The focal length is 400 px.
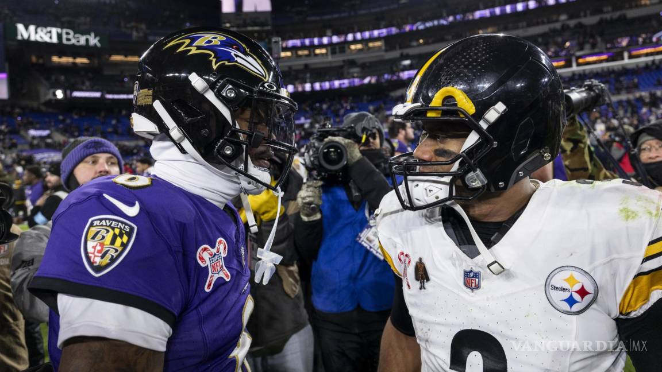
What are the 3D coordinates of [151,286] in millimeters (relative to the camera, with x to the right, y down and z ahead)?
(-444, 250, 999)

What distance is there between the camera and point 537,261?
1.25 meters

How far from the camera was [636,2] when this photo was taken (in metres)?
28.1

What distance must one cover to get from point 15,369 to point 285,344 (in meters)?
1.45

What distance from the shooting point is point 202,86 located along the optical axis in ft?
4.38

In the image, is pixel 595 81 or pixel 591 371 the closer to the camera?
pixel 591 371

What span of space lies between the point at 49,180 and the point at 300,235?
16.5 ft

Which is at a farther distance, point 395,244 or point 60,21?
point 60,21

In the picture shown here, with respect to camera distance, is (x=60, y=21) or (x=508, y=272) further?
(x=60, y=21)

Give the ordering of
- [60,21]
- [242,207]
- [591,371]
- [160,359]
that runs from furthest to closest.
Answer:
[60,21] → [242,207] → [591,371] → [160,359]

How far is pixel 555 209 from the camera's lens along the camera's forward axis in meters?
1.31

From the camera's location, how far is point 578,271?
3.93 feet

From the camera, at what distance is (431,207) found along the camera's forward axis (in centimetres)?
142

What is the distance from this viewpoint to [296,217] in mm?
2695

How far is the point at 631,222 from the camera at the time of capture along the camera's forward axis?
1185mm

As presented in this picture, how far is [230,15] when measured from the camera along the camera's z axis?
35625 millimetres

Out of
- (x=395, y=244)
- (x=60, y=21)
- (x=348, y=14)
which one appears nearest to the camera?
(x=395, y=244)

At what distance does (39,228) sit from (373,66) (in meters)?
35.7

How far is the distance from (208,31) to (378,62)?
3650cm

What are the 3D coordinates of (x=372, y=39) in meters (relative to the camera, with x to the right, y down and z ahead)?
(3.73, -13.28, 36.56)

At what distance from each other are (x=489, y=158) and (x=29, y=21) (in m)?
41.5

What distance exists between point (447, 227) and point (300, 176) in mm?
1620

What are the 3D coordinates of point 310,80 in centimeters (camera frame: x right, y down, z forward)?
(-189, -954, 3625)
